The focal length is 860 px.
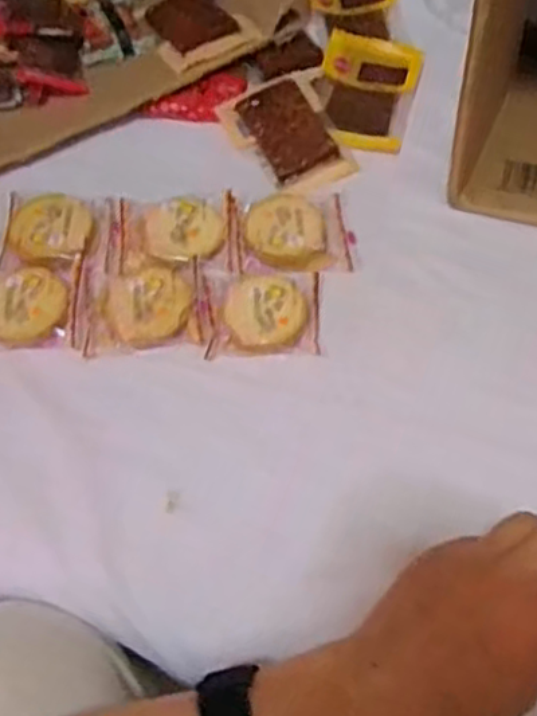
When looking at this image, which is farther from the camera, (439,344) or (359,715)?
(439,344)

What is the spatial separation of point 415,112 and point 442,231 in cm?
10.3

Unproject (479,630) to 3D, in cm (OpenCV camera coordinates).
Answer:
(8.5, 11.0, 34.0)

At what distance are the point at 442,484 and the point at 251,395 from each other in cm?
11.7

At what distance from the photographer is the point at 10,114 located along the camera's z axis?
0.599m

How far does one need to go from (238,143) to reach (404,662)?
370 millimetres

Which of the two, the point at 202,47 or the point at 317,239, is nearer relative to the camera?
the point at 317,239

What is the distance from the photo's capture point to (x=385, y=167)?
1.882ft

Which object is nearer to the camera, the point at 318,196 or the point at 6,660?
the point at 6,660

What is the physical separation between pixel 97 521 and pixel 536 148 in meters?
0.366

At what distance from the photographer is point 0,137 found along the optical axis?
590 millimetres

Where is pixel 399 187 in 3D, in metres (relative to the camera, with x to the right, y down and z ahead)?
(0.087, -0.113, 0.562)

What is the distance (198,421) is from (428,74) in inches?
12.23

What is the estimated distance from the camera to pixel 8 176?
577 millimetres

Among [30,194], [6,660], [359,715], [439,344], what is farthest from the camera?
[30,194]

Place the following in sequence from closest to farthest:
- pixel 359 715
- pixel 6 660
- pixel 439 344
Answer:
pixel 359 715
pixel 6 660
pixel 439 344

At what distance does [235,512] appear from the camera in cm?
45.9

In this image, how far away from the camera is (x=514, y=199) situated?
54.9cm

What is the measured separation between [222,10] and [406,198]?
21.0 cm

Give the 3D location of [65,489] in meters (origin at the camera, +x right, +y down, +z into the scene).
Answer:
(-0.109, 0.071, 0.471)

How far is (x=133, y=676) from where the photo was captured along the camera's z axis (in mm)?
454

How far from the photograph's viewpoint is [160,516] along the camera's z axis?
46.2 cm

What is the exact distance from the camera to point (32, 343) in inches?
20.06
